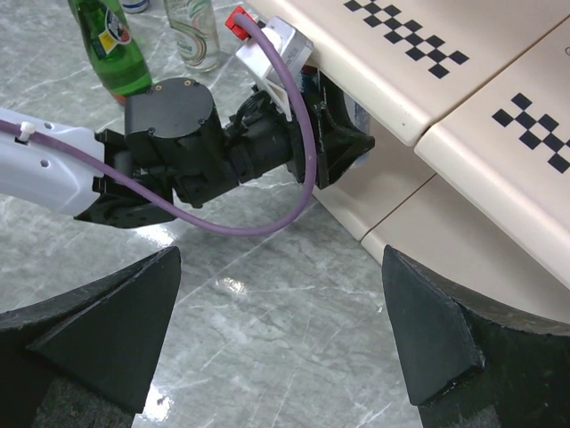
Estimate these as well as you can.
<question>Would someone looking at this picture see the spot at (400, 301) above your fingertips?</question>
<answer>No.</answer>
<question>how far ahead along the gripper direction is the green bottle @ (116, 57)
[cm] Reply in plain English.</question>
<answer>35.5 centimetres ahead.</answer>
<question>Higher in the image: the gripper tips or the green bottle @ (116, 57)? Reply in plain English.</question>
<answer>The green bottle @ (116, 57) is higher in the image.</answer>
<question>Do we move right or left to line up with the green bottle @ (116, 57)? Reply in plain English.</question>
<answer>Left for the green bottle @ (116, 57).</answer>
